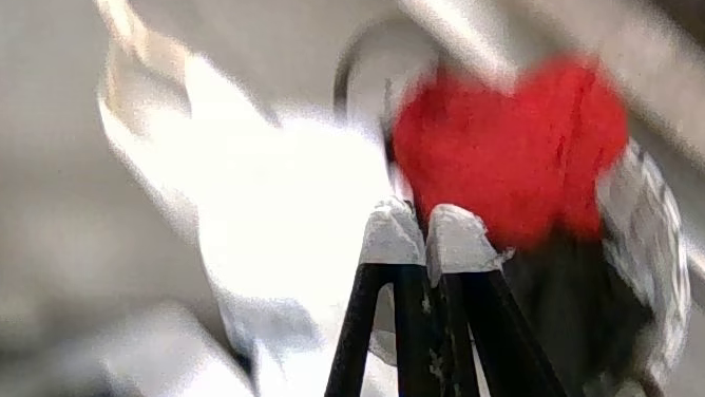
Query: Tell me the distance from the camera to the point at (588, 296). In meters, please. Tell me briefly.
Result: The point at (588, 296) is at a depth of 0.60 meters.
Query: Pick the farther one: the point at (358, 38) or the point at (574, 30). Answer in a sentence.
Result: Comparing the point at (358, 38) with the point at (574, 30), the object at greater depth is the point at (358, 38).
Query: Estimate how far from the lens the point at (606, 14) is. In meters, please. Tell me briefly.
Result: The depth at the point at (606, 14) is 0.76 meters.
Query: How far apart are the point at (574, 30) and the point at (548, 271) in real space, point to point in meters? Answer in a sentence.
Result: Measured point to point, the point at (574, 30) and the point at (548, 271) are 0.29 meters apart.
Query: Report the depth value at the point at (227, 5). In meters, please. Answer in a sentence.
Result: From where the picture was taken, the point at (227, 5) is about 1.13 meters away.
